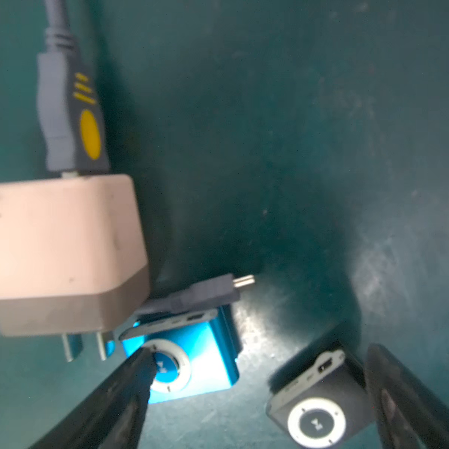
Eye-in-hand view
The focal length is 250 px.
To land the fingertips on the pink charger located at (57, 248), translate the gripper six centimetres left, five centimetres up and zero centimetres back.
